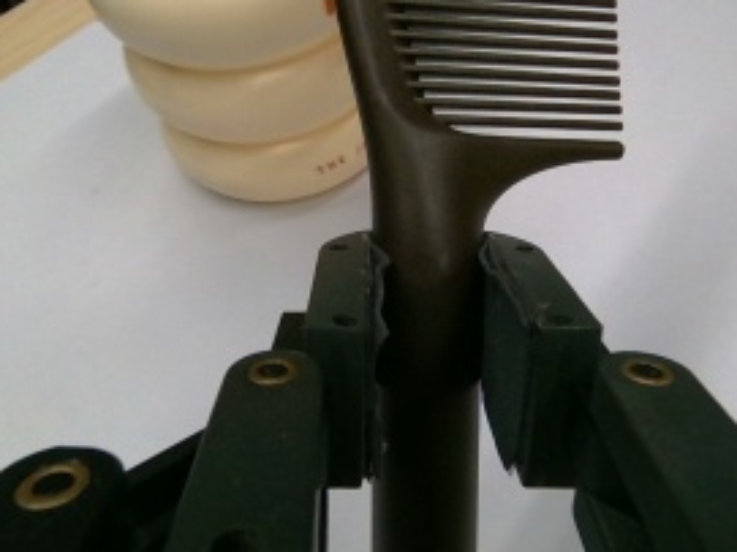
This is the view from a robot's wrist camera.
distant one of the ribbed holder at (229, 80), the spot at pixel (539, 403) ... the ribbed holder at (229, 80)
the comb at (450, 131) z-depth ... 95 millimetres
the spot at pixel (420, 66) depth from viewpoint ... 95 millimetres
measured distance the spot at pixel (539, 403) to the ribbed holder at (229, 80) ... 157 millimetres
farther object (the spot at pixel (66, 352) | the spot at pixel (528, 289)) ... the spot at pixel (66, 352)
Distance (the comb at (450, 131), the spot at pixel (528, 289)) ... 29 millimetres
